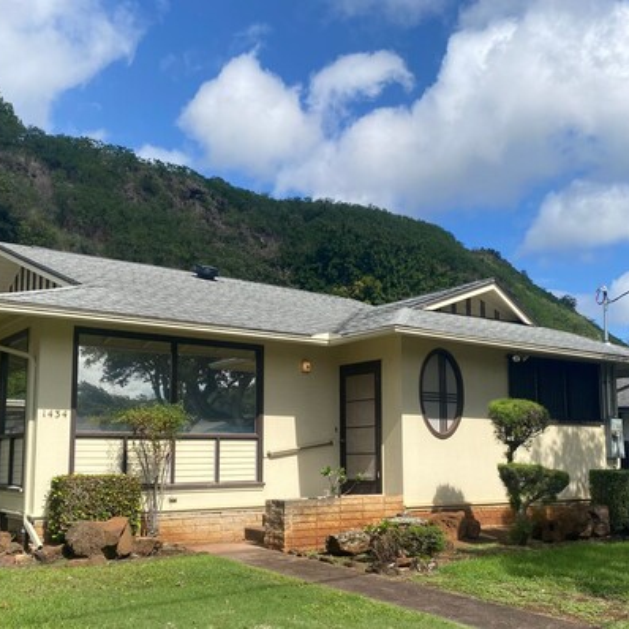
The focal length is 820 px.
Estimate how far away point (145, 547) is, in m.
9.539
